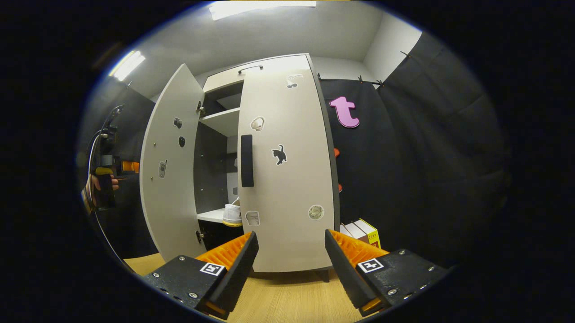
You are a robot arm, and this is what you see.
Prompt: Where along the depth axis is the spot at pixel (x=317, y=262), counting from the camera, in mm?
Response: roughly 333 millimetres

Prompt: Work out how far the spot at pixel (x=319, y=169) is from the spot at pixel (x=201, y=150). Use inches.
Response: roughly 19.3 inches

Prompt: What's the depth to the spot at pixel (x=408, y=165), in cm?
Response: roughly 68.8 centimetres

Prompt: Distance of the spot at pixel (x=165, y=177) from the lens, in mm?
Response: roughly 321 millimetres

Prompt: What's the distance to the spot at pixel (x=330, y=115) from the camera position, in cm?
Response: roughly 88.7 centimetres

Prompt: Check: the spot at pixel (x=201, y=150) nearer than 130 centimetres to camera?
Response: yes

